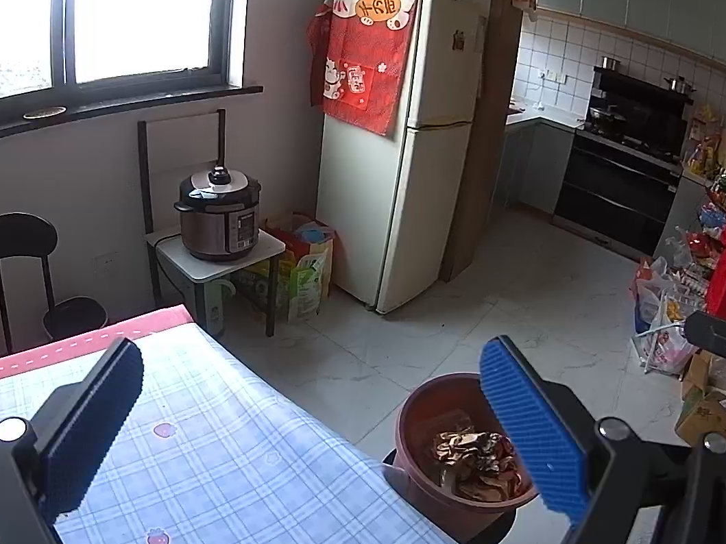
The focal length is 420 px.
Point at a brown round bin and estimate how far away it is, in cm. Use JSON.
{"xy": [451, 399], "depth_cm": 63.7}
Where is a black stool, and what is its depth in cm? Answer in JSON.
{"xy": [9, 235], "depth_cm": 87.3}
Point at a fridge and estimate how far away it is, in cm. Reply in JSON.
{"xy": [386, 195], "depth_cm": 166.1}
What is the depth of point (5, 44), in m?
1.012
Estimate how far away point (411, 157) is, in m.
1.531
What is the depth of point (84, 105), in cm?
124.6
